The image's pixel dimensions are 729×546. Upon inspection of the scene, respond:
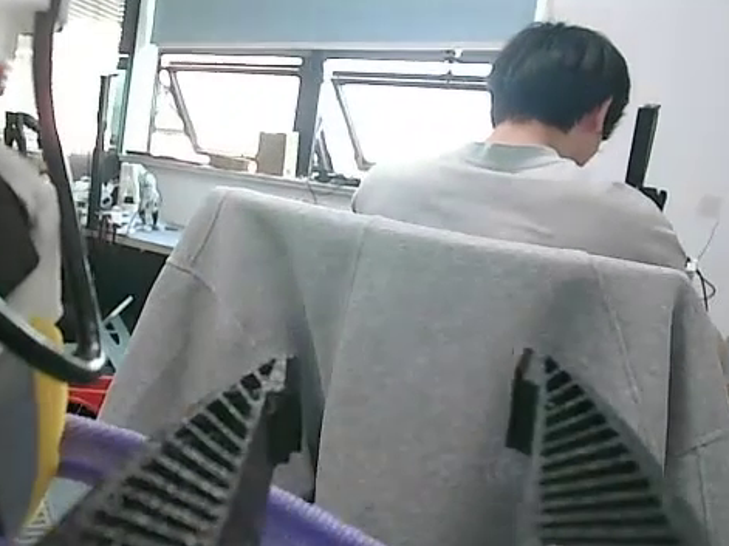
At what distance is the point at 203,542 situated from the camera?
0.285 ft

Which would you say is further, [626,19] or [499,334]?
[626,19]

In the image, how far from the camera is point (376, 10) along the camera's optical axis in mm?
2731

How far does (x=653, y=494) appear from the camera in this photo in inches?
3.54

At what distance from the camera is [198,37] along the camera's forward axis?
327.6 cm

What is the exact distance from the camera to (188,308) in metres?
0.67

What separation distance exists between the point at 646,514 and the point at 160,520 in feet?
0.20

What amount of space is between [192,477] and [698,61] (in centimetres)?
234.4

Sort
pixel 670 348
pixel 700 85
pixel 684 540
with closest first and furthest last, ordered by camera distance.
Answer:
pixel 684 540
pixel 670 348
pixel 700 85

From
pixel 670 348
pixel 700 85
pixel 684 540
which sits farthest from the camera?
pixel 700 85

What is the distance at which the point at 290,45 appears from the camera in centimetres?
297.5

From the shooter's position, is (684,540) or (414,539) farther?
(414,539)

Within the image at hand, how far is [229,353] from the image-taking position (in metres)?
0.65

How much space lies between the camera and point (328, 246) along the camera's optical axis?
63.6cm

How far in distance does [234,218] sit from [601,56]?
1.611 ft

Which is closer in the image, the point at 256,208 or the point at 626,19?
the point at 256,208

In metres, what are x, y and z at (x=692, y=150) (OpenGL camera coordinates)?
(1.000, 0.373, -2.107)

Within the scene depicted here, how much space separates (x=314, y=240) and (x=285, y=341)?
0.318ft

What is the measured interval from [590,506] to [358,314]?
1.684ft

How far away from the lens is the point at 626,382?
20.32 inches

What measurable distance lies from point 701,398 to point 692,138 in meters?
1.83

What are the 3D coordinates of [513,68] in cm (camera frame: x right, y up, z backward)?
(18.8, 25.8, -87.3)

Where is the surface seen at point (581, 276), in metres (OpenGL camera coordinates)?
(0.167, -0.002, -0.534)
